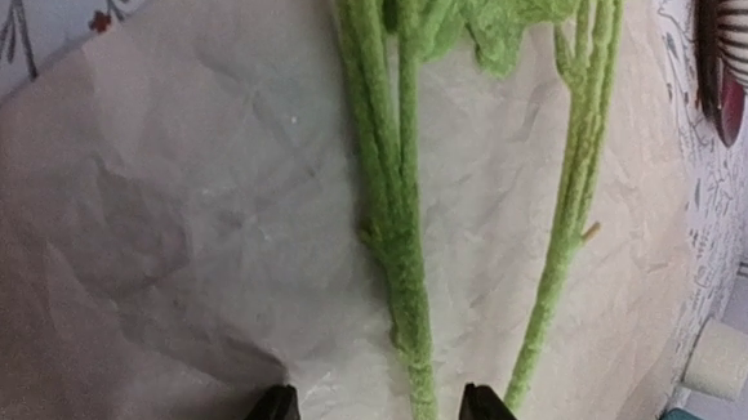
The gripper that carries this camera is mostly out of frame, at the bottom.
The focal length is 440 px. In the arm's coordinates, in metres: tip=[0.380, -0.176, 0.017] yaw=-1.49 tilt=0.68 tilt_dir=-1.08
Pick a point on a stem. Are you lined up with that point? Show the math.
Stem: pixel (592, 90)
Spot straight below the gripper: (351, 381)
Gap right in the picture ≈ 0.064 m
Gap up in the picture ≈ 0.072 m
Picture right, in the arm's axes = (cos(yaw), sin(yaw)) = (cos(-1.49), sin(-1.49)) = (0.081, -0.997)
Picture up, in the arm's axes = (-sin(yaw), cos(yaw)) = (0.997, 0.081)
Move = gap right · picture right + gap up · picture up = 0.064 · (0.081, -0.997) + 0.072 · (0.997, 0.081) = (0.077, -0.058) m
New position = tip + move = (0.380, -0.176) + (0.077, -0.058) = (0.457, -0.234) m
Distance to move = √(0.077² + (-0.058)²) = 0.096 m
Lined up (within 0.02 m)? 0.096 ≥ 0.02, so no
